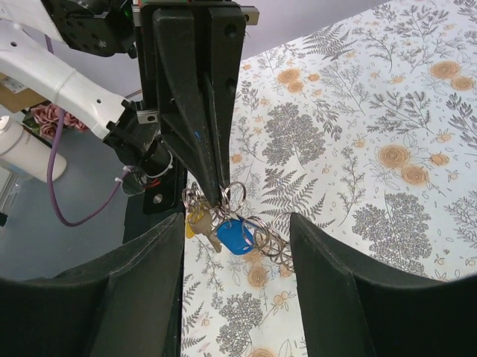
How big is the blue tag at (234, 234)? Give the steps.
Real size ≈ 2.7 cm
Edge pixels: (222, 223), (250, 250)
Size in pixels = sqrt((250 - 222)^2 + (250 - 223)^2) = 39 px
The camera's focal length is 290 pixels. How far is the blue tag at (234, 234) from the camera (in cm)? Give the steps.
Distance from the camera = focal length * real size / size in pixels = 290 * 2.7 / 39 = 20.1 cm
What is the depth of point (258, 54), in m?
0.677
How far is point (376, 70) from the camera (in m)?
0.512
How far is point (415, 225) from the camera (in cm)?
35.4
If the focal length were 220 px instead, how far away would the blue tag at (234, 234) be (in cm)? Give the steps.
Distance from the camera = focal length * real size / size in pixels = 220 * 2.7 / 39 = 15.2 cm
